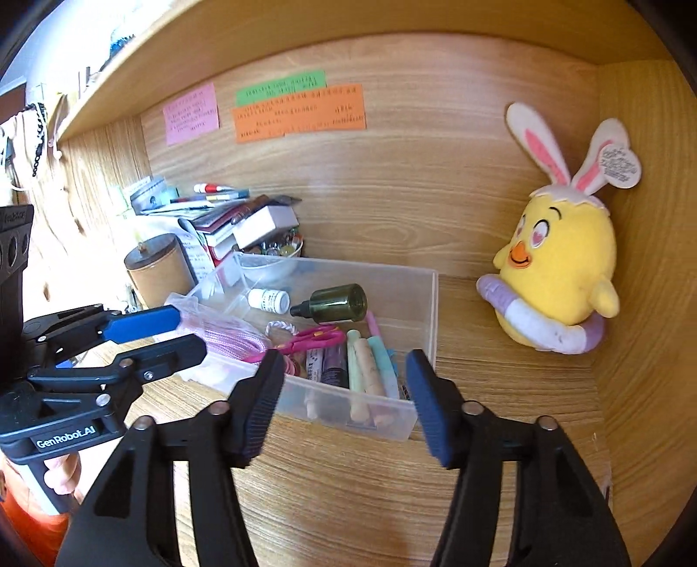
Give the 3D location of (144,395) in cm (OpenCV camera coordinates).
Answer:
(-24.1, 12.9, 24.4)

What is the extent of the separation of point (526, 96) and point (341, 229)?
0.33 meters

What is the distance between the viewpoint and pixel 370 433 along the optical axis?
20.3 cm

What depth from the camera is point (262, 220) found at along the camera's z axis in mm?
349

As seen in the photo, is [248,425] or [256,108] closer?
[248,425]

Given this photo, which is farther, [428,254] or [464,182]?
[428,254]

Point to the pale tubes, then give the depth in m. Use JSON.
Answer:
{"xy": [368, 360], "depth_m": 0.235}

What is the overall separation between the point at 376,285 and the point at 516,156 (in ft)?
0.81

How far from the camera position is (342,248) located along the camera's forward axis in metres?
0.42

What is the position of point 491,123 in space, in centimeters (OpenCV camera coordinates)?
(18.0, -20.2, 24.5)

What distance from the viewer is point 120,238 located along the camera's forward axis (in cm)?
32.7

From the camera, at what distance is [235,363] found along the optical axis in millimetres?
191

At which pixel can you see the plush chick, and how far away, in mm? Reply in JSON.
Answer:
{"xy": [562, 279], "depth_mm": 182}

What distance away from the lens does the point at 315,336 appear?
0.28 metres

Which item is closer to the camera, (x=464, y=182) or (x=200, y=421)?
(x=200, y=421)

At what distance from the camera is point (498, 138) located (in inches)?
9.94

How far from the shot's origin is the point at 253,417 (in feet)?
0.24

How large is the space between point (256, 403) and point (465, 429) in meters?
0.07

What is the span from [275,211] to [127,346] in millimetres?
313
